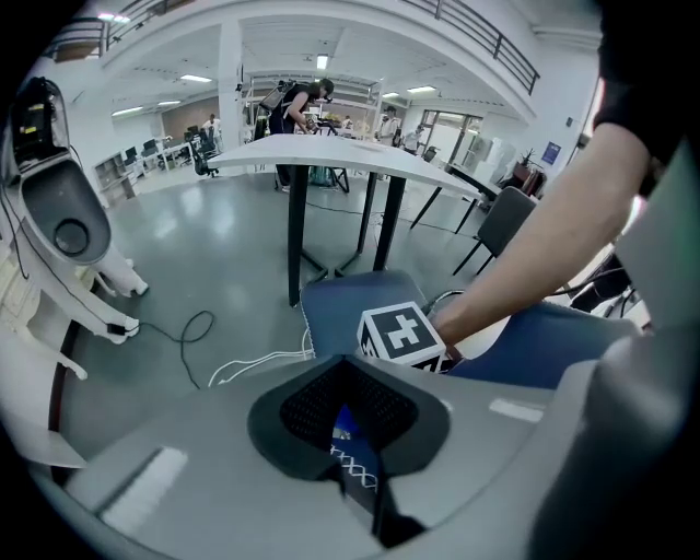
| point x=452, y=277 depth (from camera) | 128.4 centimetres. |
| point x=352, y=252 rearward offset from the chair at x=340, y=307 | 82.2 centimetres. |
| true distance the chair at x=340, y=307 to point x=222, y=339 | 72.3 centimetres. |
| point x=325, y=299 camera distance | 47.0 centimetres. |
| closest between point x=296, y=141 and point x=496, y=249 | Point x=296, y=141. |
